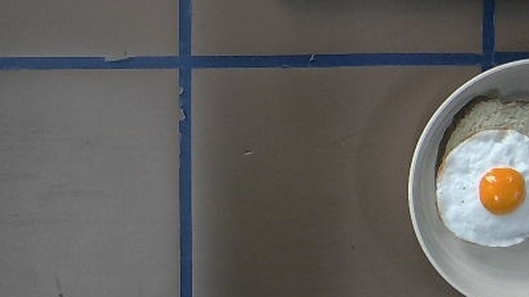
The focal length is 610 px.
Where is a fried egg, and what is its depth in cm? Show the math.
Pixel: (496, 180)
Edges: (497, 130), (497, 245)
Apparent span = 245 - 130 = 115 px
Real span ~ 9.0 cm
Distance = focal length * real span / apparent span = 610 * 9.0 / 115 = 47.7 cm
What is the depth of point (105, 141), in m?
0.502
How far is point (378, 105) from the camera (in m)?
0.497
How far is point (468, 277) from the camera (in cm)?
49.1
